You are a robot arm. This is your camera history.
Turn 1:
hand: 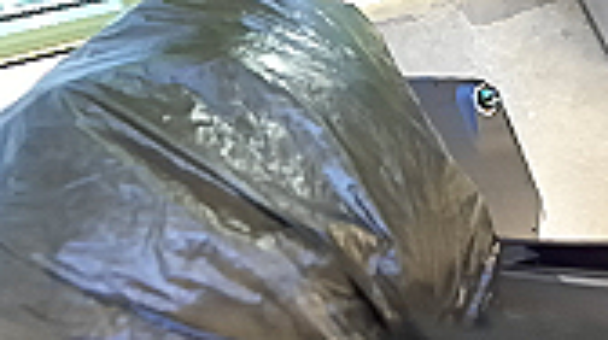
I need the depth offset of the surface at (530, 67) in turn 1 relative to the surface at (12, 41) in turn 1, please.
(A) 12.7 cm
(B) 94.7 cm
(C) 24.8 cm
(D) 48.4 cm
D
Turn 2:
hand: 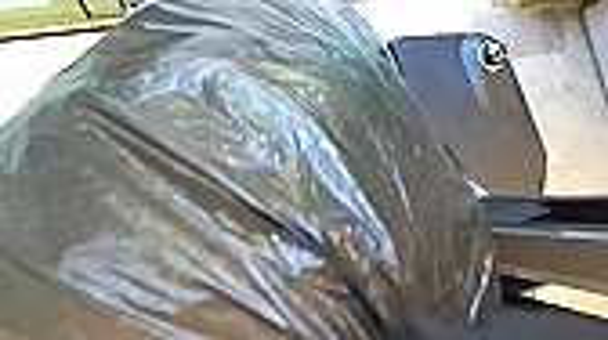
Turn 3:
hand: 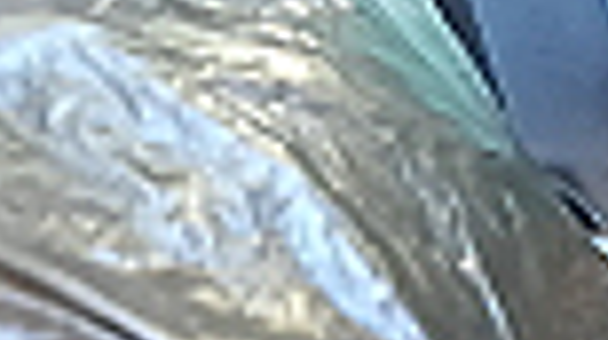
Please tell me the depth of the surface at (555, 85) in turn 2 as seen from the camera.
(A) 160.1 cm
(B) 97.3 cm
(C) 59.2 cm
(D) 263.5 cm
B
